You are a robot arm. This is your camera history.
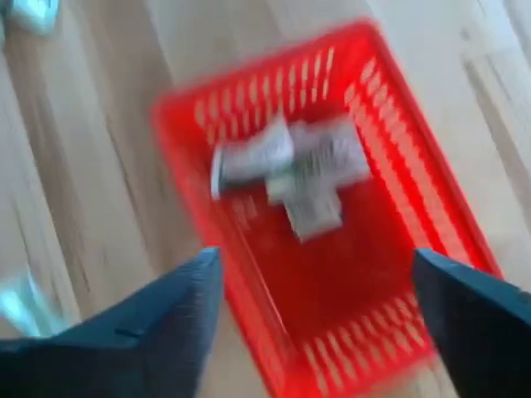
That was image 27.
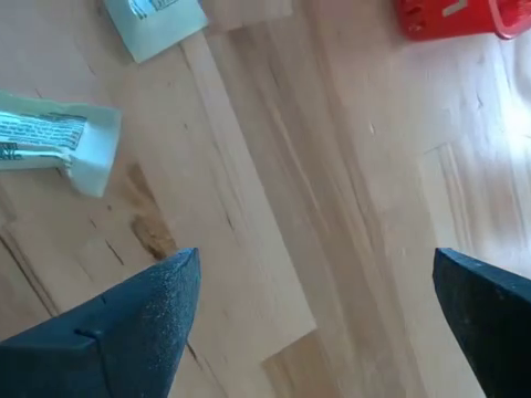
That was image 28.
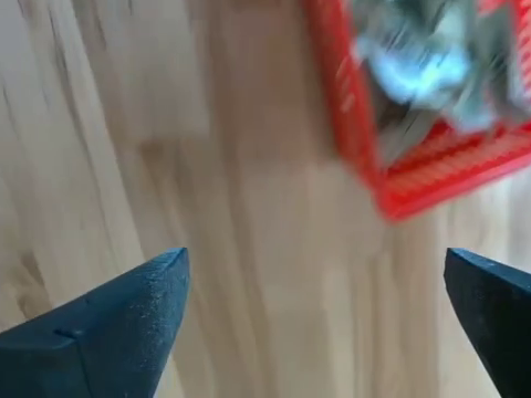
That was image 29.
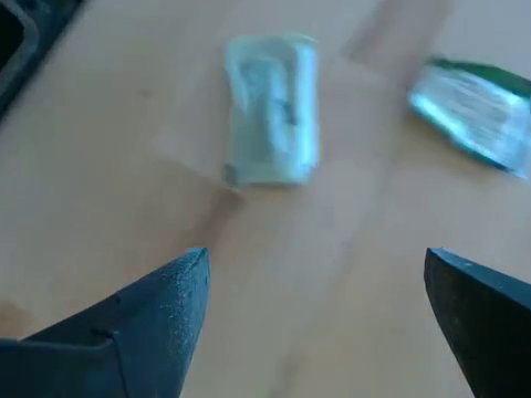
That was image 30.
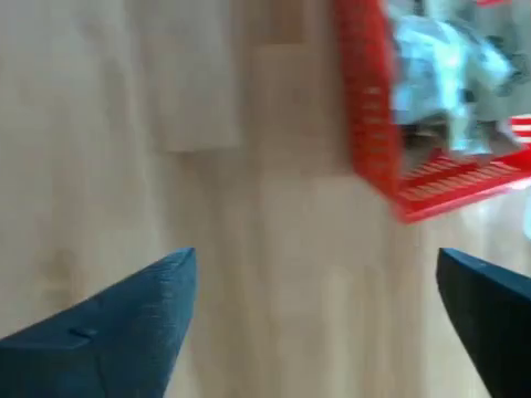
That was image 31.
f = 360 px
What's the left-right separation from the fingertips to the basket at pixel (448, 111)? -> 73mm to the right
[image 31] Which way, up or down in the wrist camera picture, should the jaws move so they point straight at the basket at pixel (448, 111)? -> up
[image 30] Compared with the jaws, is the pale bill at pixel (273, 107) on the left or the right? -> left
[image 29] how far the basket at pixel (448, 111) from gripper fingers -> ~108mm
